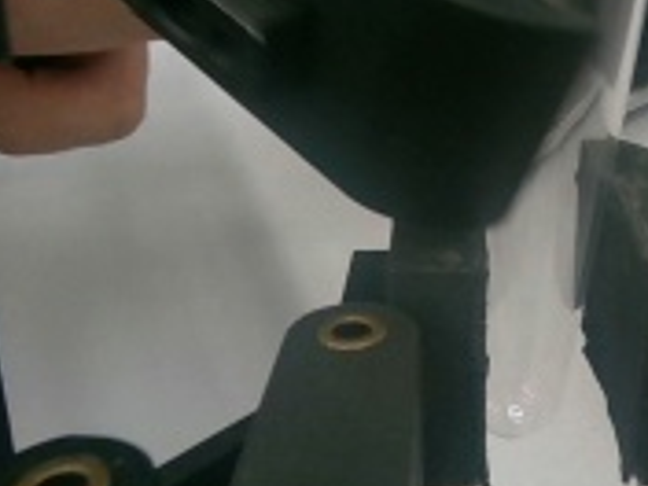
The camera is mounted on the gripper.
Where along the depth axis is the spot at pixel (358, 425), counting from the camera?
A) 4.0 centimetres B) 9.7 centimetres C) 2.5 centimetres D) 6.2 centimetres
D)
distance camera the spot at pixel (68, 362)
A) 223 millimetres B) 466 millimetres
A)
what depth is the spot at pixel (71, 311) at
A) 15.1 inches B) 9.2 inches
B)
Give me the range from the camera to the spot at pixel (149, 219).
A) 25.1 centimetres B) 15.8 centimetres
A)
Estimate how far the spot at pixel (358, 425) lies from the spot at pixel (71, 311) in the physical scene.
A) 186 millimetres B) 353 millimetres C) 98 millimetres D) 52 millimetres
A)
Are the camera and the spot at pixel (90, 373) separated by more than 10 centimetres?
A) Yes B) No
A)
